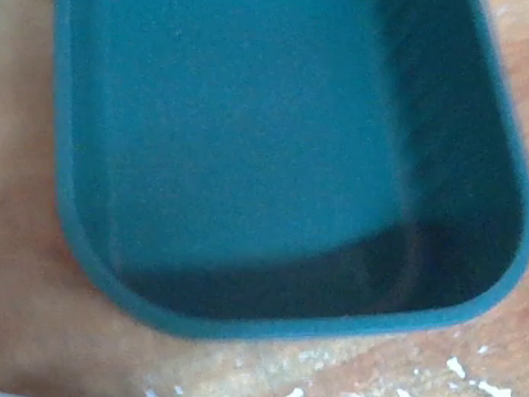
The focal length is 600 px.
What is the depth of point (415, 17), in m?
0.27
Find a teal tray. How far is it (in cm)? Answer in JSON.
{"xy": [290, 144], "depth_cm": 27.1}
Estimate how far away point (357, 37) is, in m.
0.30
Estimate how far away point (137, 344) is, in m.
0.23
